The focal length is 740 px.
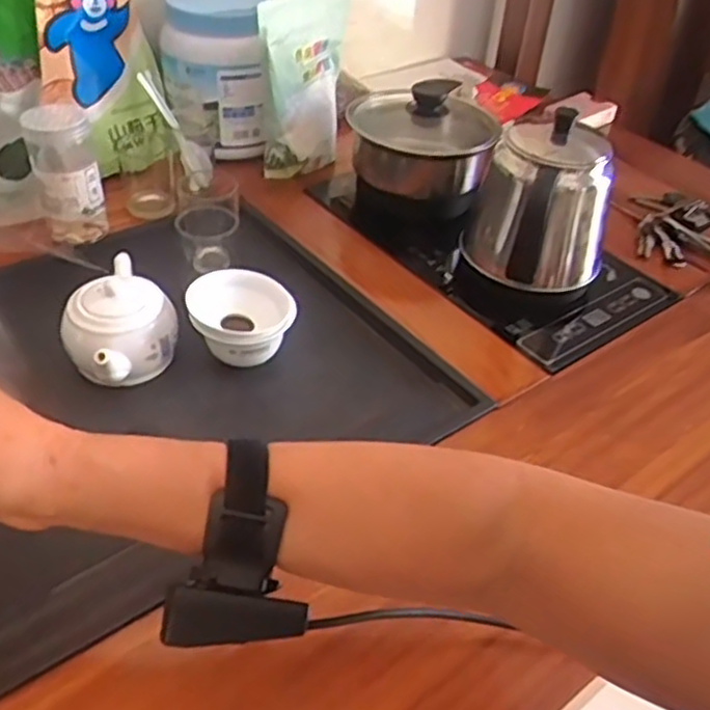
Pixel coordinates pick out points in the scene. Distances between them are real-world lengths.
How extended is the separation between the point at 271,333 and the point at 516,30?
39.5 centimetres

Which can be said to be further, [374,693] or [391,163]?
[391,163]

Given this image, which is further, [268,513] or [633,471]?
[633,471]

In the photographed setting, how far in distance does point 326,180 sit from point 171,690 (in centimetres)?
50.8

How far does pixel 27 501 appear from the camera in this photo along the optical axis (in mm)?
323

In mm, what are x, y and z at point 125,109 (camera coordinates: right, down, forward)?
(-219, -233, 705)

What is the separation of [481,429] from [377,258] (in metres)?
0.202

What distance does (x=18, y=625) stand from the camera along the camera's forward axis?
43.1 cm

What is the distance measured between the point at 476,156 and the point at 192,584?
41.8 centimetres

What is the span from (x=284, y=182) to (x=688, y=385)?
40.0 centimetres

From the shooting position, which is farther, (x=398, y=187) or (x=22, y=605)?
(x=398, y=187)

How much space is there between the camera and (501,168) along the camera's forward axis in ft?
1.792

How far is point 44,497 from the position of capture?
324mm

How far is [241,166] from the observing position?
0.717m

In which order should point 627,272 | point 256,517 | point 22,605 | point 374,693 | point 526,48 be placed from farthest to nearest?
point 526,48, point 627,272, point 22,605, point 374,693, point 256,517

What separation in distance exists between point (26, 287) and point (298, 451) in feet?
1.263

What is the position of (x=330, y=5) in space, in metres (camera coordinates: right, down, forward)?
(-0.021, -0.304, 0.646)

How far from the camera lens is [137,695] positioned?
391 millimetres

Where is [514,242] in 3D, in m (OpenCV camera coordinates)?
(0.120, -0.085, 0.559)

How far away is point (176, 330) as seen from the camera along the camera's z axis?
1.855 feet

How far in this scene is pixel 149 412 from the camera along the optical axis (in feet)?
1.780

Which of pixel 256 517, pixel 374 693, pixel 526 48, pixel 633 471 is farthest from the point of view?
pixel 526 48

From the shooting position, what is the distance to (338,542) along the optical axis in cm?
33.6
